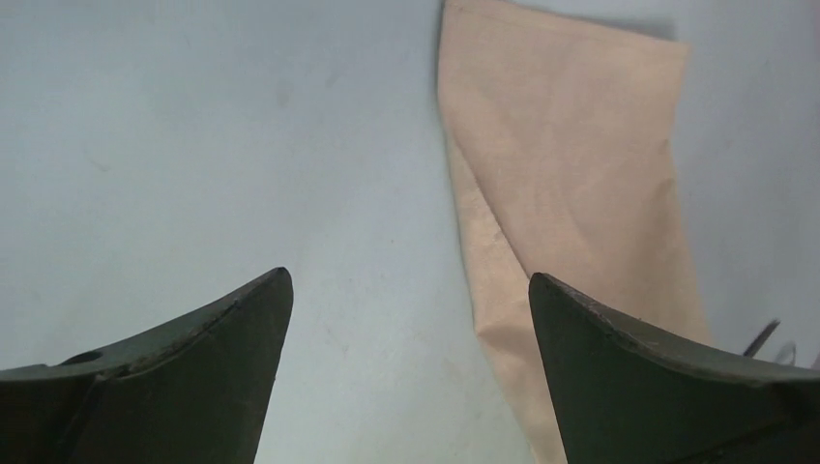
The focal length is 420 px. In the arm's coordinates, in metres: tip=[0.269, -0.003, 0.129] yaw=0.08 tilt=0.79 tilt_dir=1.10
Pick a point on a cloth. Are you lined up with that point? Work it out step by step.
Cloth: at (559, 86)
Spot straight below the gripper: (317, 224)
Gap right in the image: about 0.187 m
Gap up in the image: about 0.088 m
Image right, in the arm's axes = (cos(yaw), sin(yaw)) = (cos(0.08), sin(0.08)) = (0.997, 0.080)
Image up, in the arm's axes = (-sin(yaw), cos(yaw)) = (-0.080, 0.997)
Move = gap right * image right + gap up * image up = 0.187 * (0.997, 0.080) + 0.088 * (-0.080, 0.997) = (0.179, 0.103) m
New position = tip + move = (0.269, -0.003) + (0.179, 0.103) = (0.448, 0.100) m
Distance to move = sqrt(0.179^2 + 0.103^2) = 0.207 m
Lined up (within 0.02 m)? 0.207 >= 0.02, so no
